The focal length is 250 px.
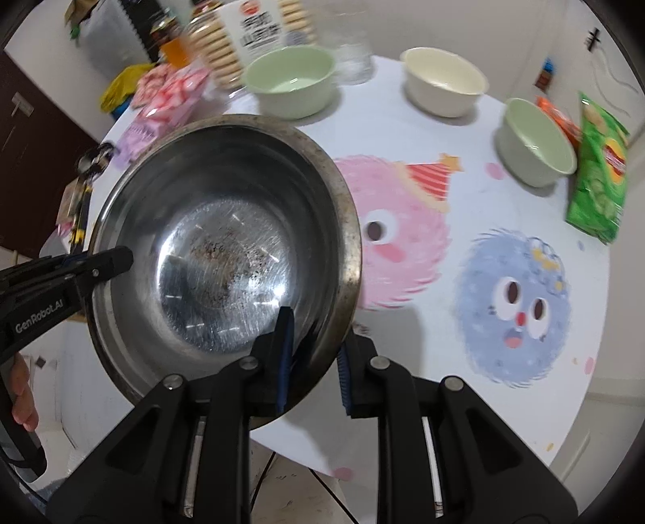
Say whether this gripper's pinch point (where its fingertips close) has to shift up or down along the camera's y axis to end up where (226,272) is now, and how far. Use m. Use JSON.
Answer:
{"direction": "up", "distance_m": 0.024}

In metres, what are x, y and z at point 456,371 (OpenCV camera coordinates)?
(0.132, 0.107, 0.179)

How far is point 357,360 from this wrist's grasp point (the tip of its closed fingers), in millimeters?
50

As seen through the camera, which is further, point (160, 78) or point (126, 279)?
point (160, 78)

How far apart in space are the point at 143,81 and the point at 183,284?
505 mm

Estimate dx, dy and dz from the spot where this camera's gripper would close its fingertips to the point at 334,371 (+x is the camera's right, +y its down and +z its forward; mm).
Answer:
(18, 66, 68)

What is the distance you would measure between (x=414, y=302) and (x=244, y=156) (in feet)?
0.588

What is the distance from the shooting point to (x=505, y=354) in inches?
6.79

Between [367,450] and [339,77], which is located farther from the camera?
[339,77]

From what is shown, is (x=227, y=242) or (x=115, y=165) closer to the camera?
(x=227, y=242)

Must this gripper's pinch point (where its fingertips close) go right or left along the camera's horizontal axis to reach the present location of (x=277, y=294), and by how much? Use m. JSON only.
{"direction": "left", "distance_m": 0.022}

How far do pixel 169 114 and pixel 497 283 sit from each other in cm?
42.6

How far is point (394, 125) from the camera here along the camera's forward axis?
25.8cm

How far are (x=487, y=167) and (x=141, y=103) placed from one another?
2.023 feet

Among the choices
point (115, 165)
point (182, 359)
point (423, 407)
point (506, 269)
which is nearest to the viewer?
point (423, 407)

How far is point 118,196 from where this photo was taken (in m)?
0.135

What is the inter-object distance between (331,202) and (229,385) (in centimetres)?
8.4

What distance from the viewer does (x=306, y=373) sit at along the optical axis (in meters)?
0.093

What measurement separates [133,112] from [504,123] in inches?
25.85

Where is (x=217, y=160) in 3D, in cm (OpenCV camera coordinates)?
(-6.3, -6.2, 14.8)

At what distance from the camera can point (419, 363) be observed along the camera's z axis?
0.188 meters

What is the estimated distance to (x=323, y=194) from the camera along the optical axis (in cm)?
11.5

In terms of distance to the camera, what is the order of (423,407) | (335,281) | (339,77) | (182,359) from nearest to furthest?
(423,407), (335,281), (182,359), (339,77)

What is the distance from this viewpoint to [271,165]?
13.9 centimetres

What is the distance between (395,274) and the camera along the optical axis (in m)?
0.212

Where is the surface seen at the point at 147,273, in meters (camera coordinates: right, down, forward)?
(-0.127, 0.016, 0.161)

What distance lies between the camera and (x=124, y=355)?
0.123m
